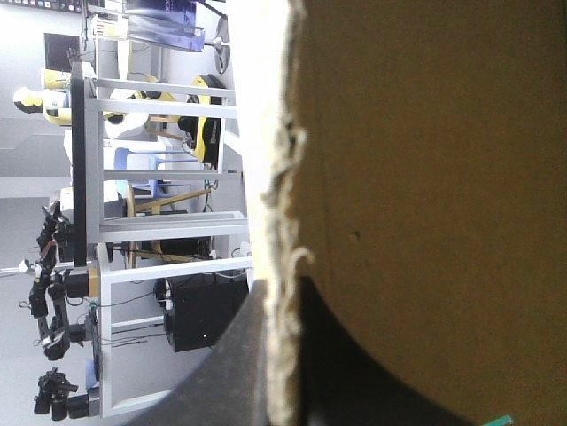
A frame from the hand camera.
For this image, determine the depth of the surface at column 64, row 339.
6.6 ft
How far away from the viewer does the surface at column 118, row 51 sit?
11.6 ft
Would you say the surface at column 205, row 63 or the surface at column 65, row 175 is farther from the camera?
The surface at column 65, row 175
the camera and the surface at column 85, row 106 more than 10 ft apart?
No
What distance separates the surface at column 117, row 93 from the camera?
9.6 ft
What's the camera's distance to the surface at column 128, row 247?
11.3 ft
